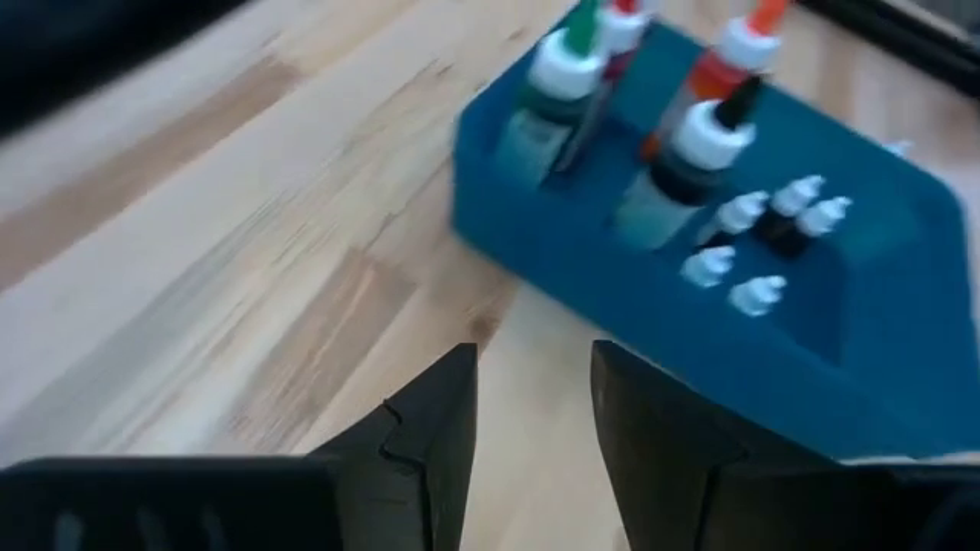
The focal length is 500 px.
fingertips to the blue container @ (896, 374) under 0.38 meters? -> yes
fingertips to the white cap @ (562, 75) under 0.1 meters? -> no
